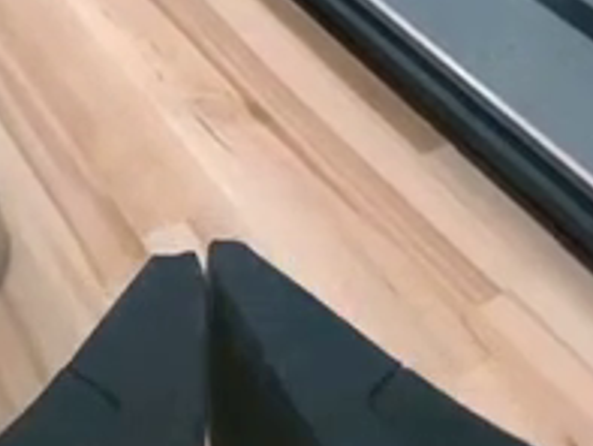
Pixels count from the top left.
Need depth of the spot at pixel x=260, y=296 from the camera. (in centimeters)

The depth is 9.2 centimeters.

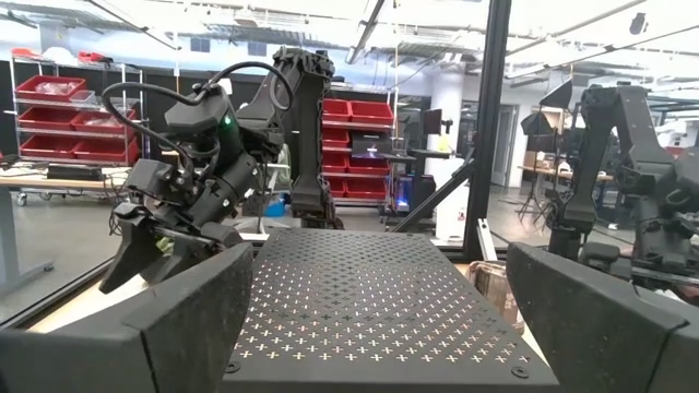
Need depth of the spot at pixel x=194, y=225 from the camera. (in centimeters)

The depth is 38.6 centimeters.

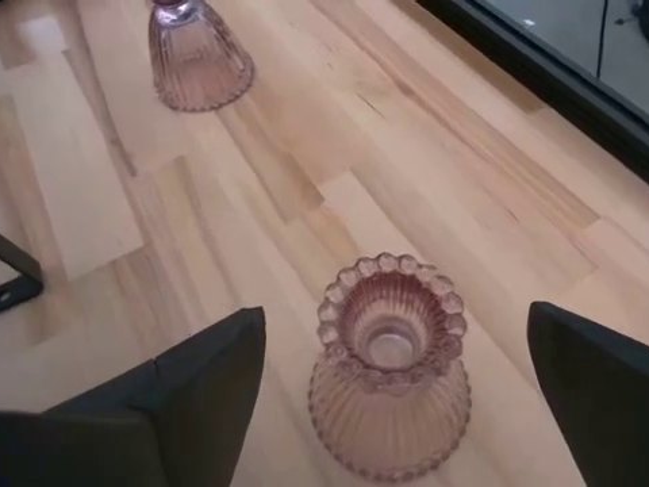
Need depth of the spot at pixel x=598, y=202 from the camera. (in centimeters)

The depth is 22.7 centimeters.

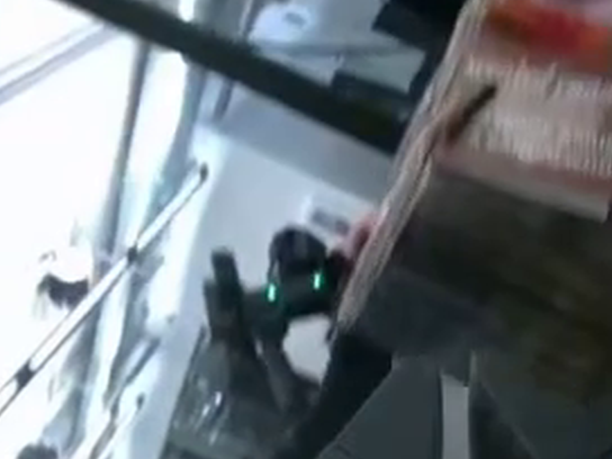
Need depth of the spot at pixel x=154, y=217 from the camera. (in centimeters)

The depth is 378.4 centimeters.

